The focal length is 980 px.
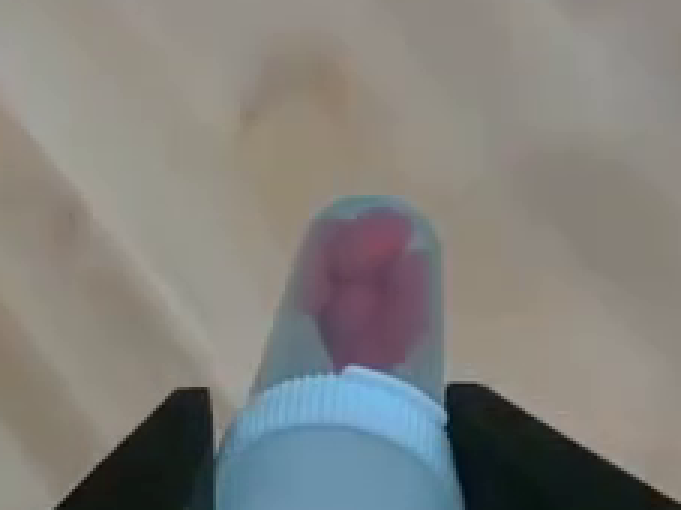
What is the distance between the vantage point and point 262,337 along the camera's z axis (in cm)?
27.7

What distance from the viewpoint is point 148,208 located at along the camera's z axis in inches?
11.16

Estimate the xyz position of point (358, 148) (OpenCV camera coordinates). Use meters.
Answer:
(0.004, -0.028, 0.261)

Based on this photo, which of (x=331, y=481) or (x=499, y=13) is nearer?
(x=331, y=481)

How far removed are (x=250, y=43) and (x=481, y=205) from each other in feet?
0.25

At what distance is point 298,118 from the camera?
26.5 centimetres

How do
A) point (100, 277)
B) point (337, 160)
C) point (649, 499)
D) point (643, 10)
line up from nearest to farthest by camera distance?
point (649, 499) < point (643, 10) < point (337, 160) < point (100, 277)

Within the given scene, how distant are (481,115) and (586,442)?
0.09 metres

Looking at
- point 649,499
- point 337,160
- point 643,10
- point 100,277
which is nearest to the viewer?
point 649,499

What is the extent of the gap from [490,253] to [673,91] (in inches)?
2.25

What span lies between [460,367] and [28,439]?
0.473 ft

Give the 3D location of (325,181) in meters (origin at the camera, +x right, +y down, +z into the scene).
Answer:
(-0.005, -0.020, 0.265)

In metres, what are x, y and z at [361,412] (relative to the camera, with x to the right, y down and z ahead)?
(0.002, 0.014, 0.086)

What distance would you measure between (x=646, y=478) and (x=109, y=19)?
19.1 centimetres

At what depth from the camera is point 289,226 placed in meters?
0.27

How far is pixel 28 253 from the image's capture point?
0.30 m

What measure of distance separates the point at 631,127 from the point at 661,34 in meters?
0.02

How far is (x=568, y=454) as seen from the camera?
0.09 m

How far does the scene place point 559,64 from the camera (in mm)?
242

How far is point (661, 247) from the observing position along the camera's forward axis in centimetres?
24.0

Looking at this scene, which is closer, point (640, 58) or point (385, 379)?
point (385, 379)

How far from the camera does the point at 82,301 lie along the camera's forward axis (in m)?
0.29

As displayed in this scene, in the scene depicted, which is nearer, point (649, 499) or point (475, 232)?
point (649, 499)
